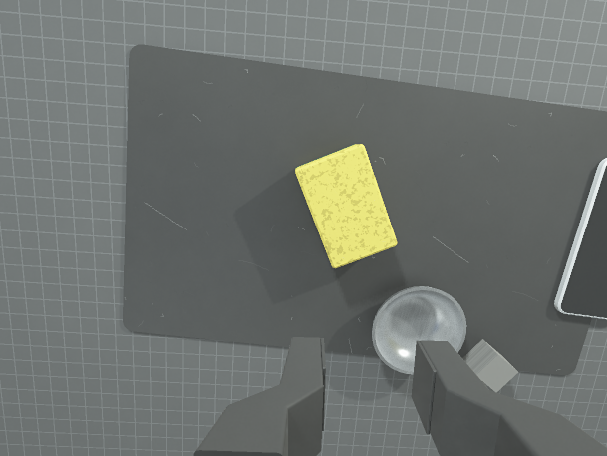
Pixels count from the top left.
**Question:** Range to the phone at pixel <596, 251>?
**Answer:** approx. 14.1 in

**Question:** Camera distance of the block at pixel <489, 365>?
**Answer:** approx. 14.1 in

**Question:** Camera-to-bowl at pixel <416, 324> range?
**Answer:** approx. 14.7 in

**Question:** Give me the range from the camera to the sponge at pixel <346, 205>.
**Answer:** approx. 12.3 in

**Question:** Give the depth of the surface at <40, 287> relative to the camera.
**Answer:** approx. 14.2 in

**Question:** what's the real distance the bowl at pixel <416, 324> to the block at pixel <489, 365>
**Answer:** approx. 3.0 in

